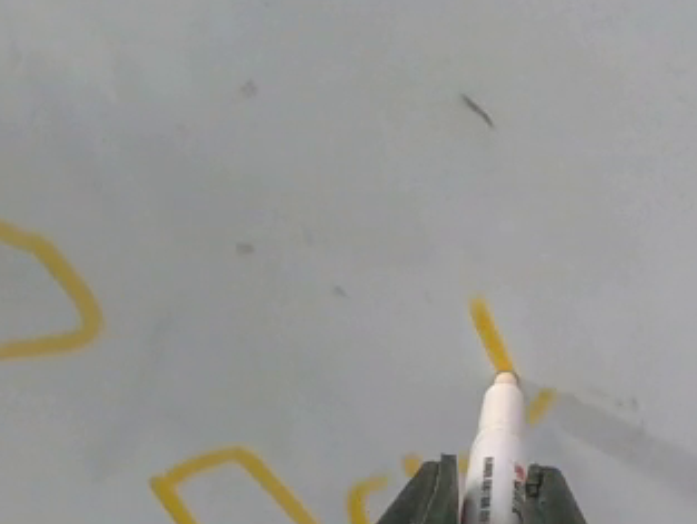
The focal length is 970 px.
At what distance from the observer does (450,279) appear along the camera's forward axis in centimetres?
18.3

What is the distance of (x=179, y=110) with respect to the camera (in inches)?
6.81

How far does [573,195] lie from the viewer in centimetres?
17.5

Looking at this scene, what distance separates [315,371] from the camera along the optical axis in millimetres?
192

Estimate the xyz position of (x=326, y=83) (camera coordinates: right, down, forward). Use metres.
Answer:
(-0.003, -0.030, 0.170)

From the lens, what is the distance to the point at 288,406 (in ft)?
0.64

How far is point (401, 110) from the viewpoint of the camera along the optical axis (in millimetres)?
171

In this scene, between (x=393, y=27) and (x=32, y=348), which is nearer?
(x=393, y=27)

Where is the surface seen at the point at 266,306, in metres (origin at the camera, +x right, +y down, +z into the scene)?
(-0.015, 0.009, 0.187)

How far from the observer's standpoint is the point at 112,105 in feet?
0.57

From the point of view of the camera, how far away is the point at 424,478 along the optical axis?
0.14 m

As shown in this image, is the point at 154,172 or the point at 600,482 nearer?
the point at 154,172

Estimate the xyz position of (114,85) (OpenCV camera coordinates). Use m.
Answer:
(-0.037, -0.028, 0.172)

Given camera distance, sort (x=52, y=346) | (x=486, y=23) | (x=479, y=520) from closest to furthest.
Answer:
(x=479, y=520), (x=486, y=23), (x=52, y=346)

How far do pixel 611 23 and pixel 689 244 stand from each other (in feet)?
0.14

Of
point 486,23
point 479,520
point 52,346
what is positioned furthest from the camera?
point 52,346

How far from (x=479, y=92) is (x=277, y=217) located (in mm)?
42

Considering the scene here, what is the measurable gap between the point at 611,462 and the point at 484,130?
78 mm

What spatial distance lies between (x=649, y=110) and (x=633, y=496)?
0.09 meters

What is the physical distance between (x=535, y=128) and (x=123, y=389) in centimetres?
9.3

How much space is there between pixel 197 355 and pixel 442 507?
0.264 feet

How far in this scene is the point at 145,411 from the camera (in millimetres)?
197

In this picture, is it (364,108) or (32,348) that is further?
(32,348)
